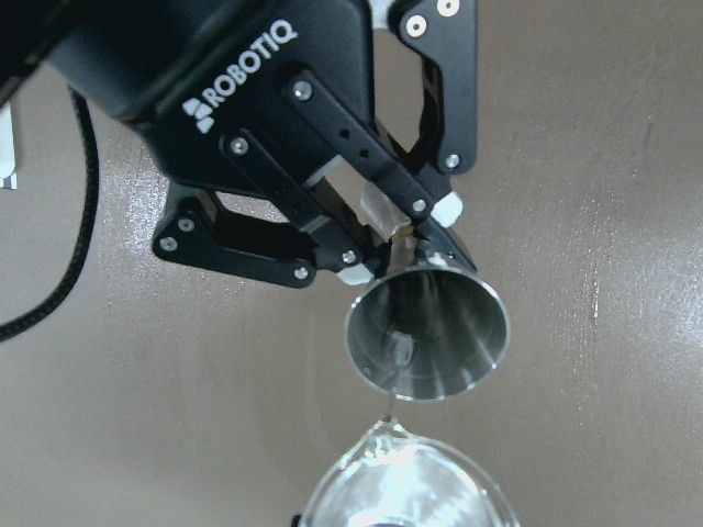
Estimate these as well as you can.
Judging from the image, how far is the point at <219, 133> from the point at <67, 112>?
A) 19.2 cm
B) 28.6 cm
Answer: B
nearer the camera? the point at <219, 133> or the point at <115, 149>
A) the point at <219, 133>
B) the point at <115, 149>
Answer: A
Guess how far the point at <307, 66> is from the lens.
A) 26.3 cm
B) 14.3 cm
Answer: B
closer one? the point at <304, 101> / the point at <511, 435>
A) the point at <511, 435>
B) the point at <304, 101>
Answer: B
